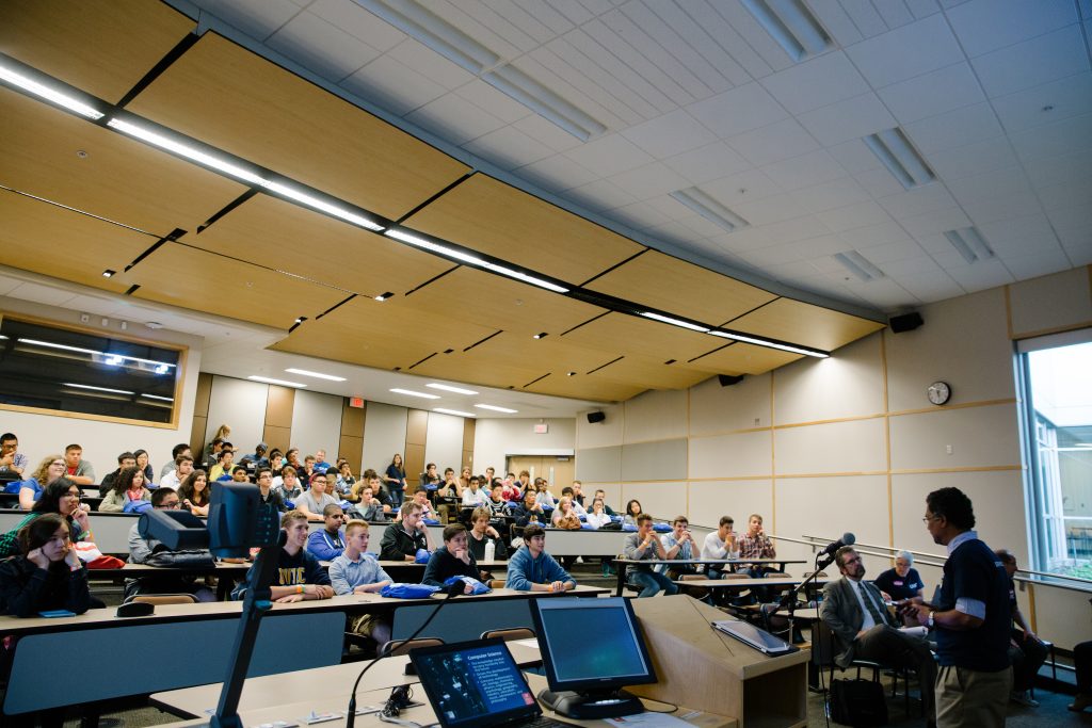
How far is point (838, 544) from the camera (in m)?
2.86
